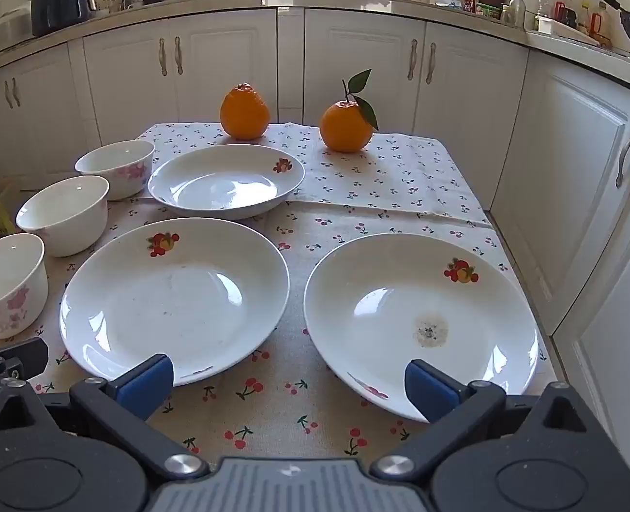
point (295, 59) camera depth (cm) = 106
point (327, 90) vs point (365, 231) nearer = point (365, 231)
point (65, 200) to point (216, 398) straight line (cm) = 31
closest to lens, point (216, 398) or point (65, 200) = point (216, 398)
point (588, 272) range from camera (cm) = 70
